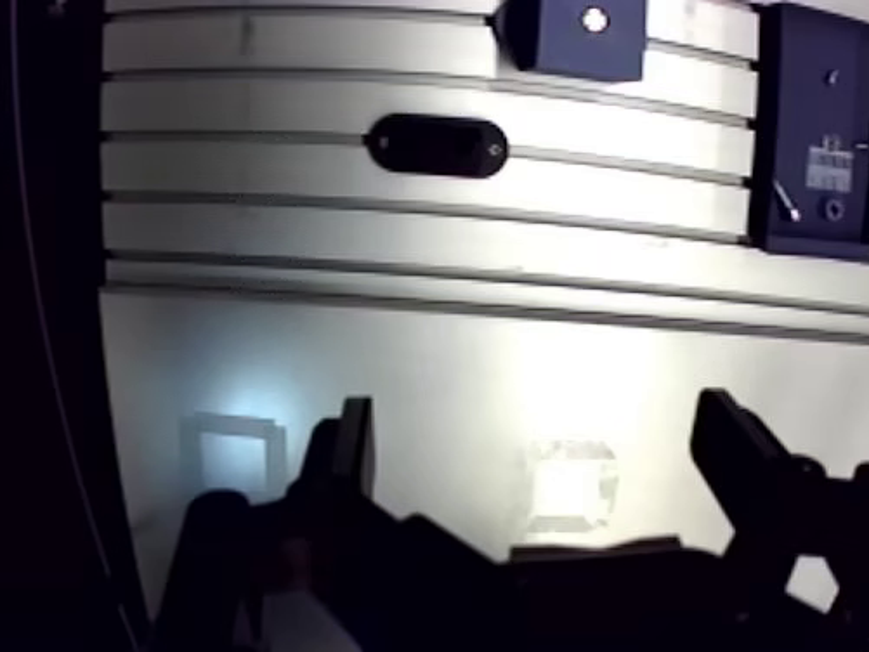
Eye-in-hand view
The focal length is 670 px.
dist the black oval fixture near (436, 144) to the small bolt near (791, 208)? 29.9 cm
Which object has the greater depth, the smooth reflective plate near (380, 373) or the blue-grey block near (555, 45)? The smooth reflective plate
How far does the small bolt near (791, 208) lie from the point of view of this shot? 48.4 cm
